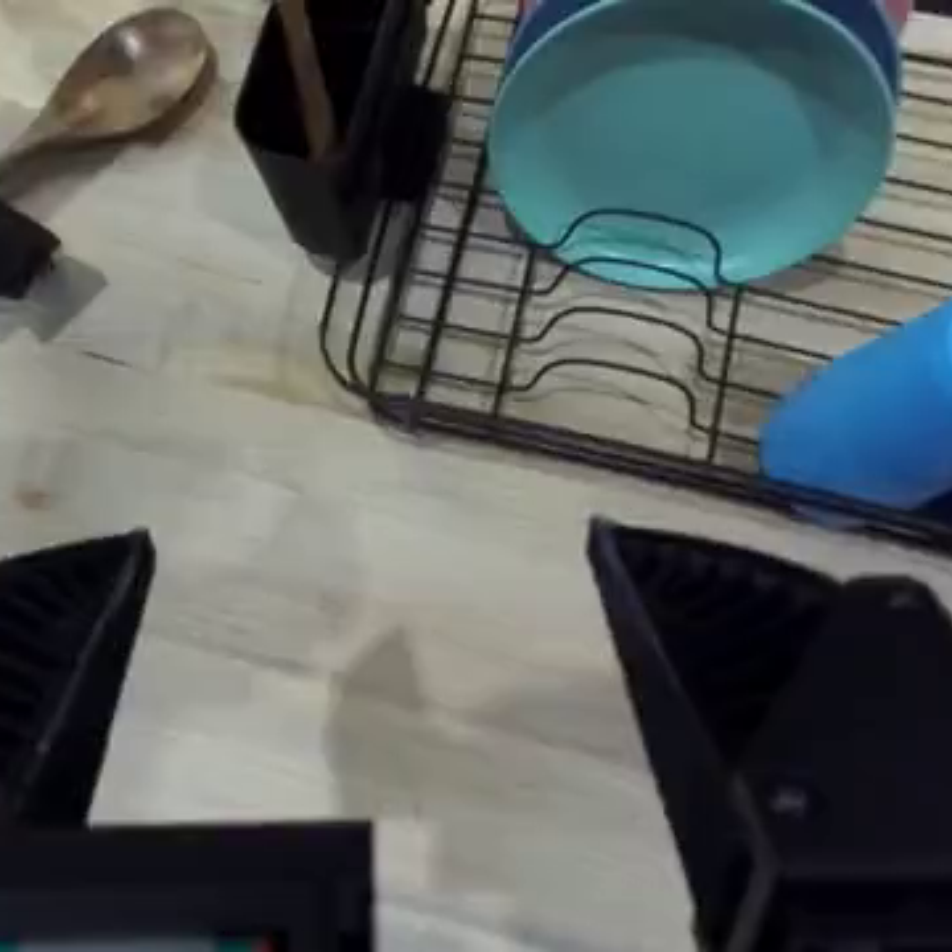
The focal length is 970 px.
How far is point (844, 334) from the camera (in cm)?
51.7
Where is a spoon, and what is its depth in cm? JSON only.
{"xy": [130, 83], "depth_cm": 56.5}
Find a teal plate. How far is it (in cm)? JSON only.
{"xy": [691, 115], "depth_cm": 44.8}
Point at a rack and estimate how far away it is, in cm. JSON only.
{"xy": [532, 358], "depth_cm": 52.1}
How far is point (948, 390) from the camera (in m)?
0.344
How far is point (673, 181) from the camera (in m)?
0.480
